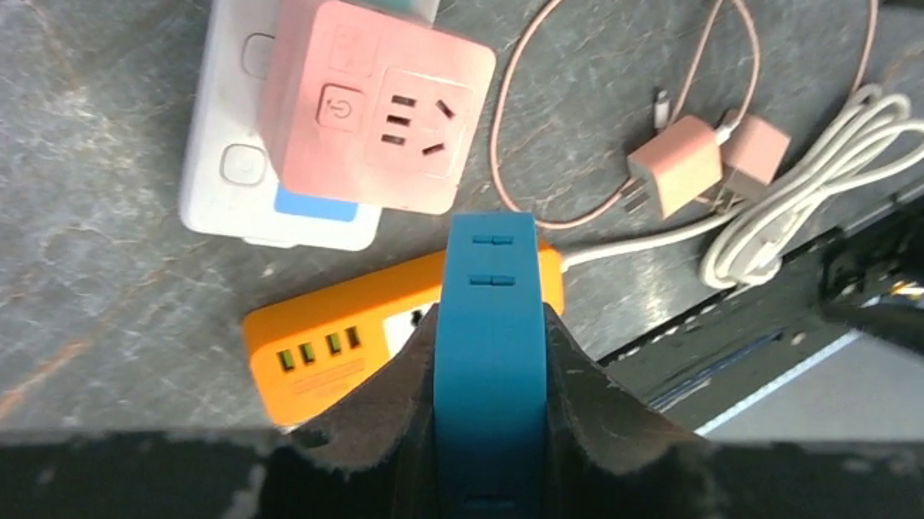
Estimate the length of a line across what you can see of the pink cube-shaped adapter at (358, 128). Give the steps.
True size ~ 5.8 cm
Edge pixels: (337, 199), (393, 18)
Size in the image = sqrt((393 - 337)**2 + (199 - 18)**2) = 189 px
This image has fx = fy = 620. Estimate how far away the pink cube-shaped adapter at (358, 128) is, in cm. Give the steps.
Depth = focal length * true size / size in the image = 620 * 5.8 / 189 = 19.0 cm
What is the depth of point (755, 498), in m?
0.032
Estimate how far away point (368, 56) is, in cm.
18.1
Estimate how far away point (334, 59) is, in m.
0.177
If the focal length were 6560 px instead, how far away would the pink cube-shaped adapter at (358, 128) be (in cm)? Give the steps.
Depth = focal length * true size / size in the image = 6560 * 5.8 / 189 = 201.3 cm
